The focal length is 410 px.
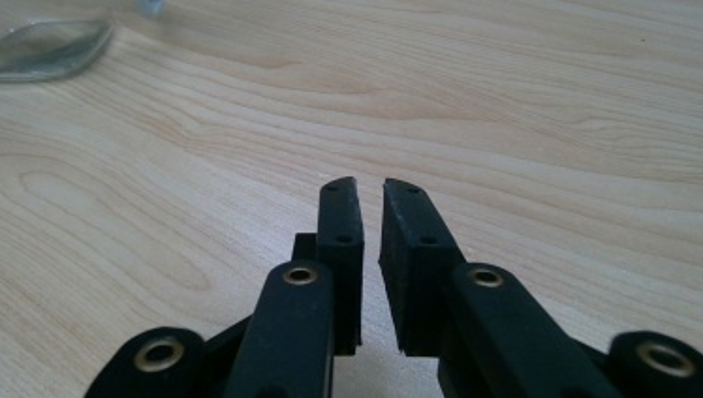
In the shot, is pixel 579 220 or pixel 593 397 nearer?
pixel 593 397

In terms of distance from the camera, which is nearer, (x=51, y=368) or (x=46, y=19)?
(x=51, y=368)

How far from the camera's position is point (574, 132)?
19.1cm

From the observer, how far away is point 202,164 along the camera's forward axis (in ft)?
0.561

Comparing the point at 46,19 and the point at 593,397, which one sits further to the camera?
the point at 46,19

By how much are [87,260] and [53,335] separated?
1.07 inches

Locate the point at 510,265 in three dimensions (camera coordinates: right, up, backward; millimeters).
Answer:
(55, -23, -144)

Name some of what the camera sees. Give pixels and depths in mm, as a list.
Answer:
- jar (27,19): 207 mm

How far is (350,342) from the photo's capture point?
3.09 inches

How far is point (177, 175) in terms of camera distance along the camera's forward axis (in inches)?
6.54

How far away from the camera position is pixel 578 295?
0.137m

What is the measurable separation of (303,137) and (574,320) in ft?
0.411

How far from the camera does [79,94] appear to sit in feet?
0.657

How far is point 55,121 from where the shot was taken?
0.612 feet

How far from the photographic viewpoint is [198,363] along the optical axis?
0.055m

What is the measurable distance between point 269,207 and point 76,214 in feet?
0.247

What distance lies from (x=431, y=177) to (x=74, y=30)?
0.216 metres

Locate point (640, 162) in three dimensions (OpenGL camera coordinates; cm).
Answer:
(12.4, 1.6, -18.0)
